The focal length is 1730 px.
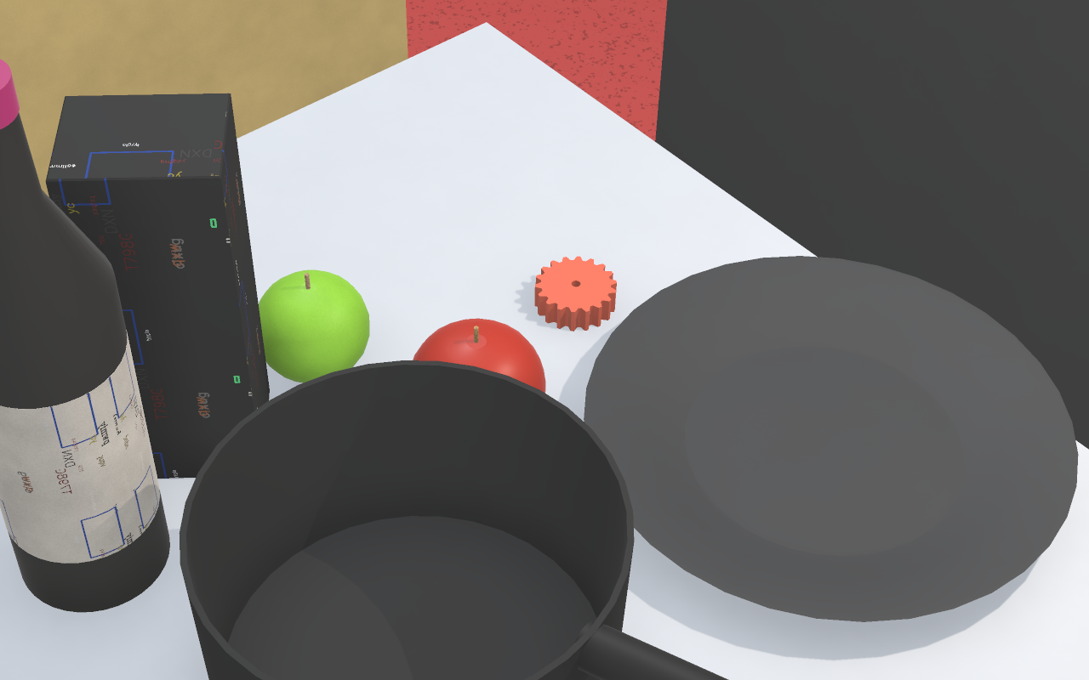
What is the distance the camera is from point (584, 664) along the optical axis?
28.53 inches

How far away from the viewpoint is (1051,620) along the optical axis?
876 mm

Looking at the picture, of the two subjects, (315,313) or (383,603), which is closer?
(383,603)

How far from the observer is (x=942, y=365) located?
990mm

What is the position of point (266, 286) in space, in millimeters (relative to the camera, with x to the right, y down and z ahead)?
(-166, -32, 1037)

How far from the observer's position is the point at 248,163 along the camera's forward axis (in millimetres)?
1118

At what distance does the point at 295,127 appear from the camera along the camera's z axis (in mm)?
1146

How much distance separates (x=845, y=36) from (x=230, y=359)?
1.899ft

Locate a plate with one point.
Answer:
(834,438)

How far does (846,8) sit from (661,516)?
49.3 cm

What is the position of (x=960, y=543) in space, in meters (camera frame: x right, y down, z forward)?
(0.216, 0.106, 0.898)

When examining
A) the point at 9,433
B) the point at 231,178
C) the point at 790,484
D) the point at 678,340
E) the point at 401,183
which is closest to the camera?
the point at 9,433

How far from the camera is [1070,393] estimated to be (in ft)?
4.05

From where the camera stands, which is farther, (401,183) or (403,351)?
(401,183)

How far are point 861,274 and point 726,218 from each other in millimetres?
106

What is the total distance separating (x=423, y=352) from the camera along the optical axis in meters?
0.92

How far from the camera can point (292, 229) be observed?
107.4cm

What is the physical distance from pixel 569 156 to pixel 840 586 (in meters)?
0.38
